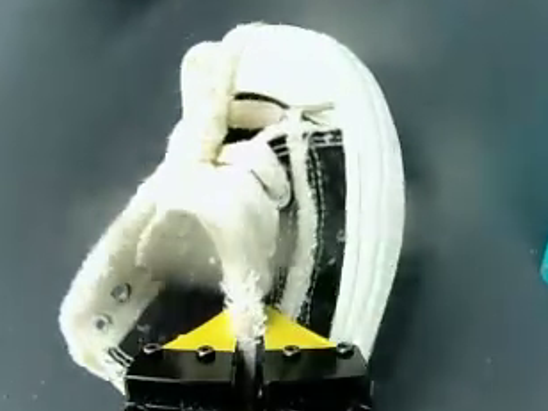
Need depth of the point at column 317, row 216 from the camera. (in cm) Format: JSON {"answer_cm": 13.7}
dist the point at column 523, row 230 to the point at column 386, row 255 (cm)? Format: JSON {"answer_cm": 14.0}
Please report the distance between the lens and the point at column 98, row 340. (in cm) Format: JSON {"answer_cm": 12.9}
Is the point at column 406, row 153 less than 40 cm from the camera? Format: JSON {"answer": true}
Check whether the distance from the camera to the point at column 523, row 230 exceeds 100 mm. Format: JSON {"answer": true}
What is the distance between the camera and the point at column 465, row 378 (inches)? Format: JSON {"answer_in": 7.9}
